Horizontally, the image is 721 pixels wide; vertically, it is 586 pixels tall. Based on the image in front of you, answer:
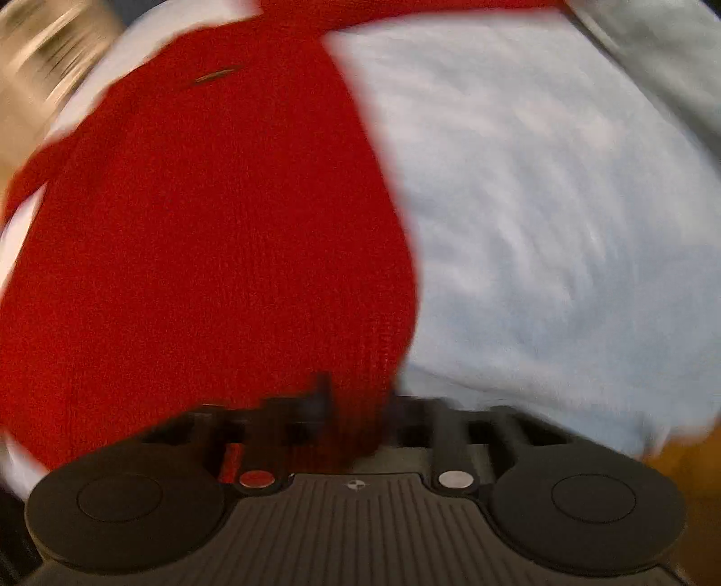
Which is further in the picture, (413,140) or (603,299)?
(413,140)

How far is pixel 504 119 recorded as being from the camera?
198 millimetres

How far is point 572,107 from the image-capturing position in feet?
0.630

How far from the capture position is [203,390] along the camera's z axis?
159mm

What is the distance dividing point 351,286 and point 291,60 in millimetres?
232

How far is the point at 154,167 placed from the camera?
0.223 m

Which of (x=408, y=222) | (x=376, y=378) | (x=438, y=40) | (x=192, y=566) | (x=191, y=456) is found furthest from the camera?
(x=438, y=40)

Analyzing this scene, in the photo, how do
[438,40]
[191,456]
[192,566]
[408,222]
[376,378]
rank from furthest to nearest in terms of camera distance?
1. [438,40]
2. [408,222]
3. [376,378]
4. [191,456]
5. [192,566]

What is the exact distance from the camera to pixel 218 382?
160mm

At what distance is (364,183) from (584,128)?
0.176 m

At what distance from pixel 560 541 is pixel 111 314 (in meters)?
0.250

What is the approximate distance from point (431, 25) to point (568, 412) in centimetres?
37.2

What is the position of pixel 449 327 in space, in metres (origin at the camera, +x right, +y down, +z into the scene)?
(0.043, 0.011, 0.158)

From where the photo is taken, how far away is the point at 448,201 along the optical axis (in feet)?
0.599

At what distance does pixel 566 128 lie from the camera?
0.612 ft

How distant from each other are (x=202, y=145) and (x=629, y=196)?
0.306 m

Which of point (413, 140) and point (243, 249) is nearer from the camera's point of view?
point (243, 249)

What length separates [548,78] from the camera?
0.208 m

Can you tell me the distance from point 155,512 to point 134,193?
261mm

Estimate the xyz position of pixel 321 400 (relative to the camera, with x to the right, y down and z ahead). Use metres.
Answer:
(-0.012, 0.030, 0.101)

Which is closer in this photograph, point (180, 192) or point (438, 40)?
point (180, 192)

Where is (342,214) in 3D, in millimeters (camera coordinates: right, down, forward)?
(-9, -47, 174)

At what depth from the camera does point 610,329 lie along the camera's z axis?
14.0 centimetres
